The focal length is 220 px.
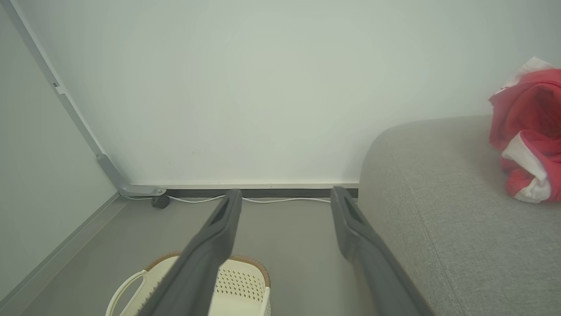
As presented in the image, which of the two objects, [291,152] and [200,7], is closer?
[200,7]

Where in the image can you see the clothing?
(531, 129)

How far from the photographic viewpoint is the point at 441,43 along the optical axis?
1.629 ft

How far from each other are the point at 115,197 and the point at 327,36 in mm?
973

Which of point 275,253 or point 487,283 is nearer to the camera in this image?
point 487,283

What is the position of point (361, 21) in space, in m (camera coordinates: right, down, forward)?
(0.187, -0.314, 0.498)

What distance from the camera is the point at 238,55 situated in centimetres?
58.4

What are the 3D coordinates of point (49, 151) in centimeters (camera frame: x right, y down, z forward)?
(-72.2, -2.2, 66.2)

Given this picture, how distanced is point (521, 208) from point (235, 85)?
0.620m

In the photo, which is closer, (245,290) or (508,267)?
(508,267)

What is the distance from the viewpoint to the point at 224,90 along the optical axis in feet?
2.121

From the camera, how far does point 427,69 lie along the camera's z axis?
20.95 inches

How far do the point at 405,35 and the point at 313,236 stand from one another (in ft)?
1.903

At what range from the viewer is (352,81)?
57.8 cm

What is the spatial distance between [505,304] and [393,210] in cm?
16.4

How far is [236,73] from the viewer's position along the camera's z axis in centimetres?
61.2

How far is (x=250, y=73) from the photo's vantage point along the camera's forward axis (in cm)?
60.6

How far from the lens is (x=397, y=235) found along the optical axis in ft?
0.960
